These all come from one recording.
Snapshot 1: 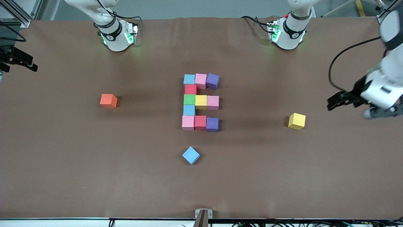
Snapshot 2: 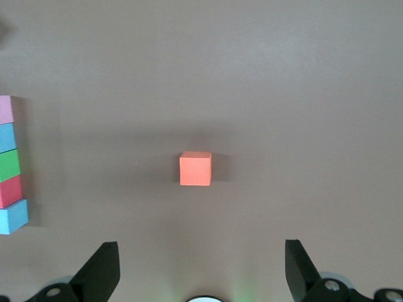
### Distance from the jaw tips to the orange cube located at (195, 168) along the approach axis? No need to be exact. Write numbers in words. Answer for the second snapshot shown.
forty-two centimetres

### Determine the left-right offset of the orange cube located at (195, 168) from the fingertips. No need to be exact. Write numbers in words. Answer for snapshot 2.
four centimetres left

